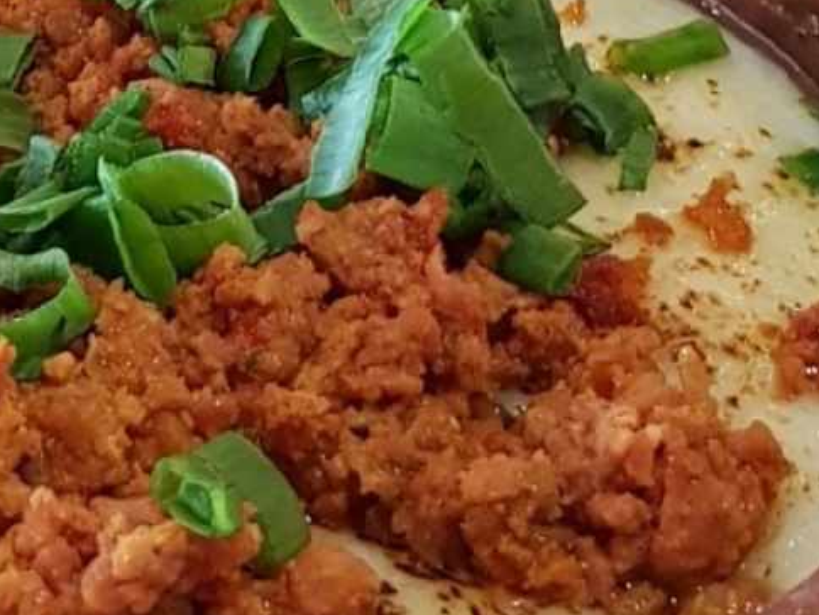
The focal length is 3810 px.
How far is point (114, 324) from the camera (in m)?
0.289
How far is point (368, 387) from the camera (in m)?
0.287
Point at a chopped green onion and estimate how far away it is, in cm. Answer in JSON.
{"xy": [357, 100], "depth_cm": 30.6}
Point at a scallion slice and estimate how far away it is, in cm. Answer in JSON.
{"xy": [489, 121], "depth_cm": 30.3}
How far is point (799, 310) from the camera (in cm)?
30.2
